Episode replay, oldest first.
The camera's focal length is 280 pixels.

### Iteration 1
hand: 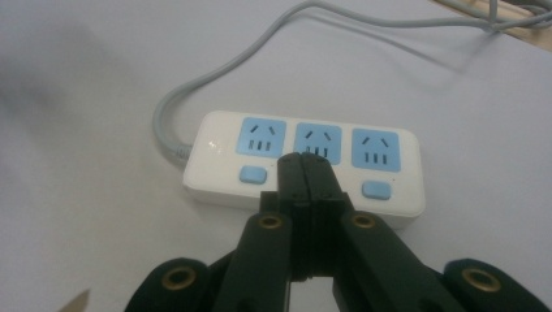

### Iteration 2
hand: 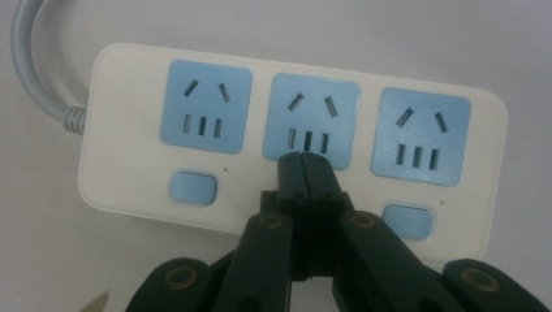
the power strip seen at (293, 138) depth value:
4.3 inches
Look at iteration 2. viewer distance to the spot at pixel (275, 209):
3.2 inches
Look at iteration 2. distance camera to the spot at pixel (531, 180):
5.3 inches
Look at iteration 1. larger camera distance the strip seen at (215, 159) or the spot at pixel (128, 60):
The spot at pixel (128, 60)
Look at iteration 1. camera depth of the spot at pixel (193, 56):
11.9 inches
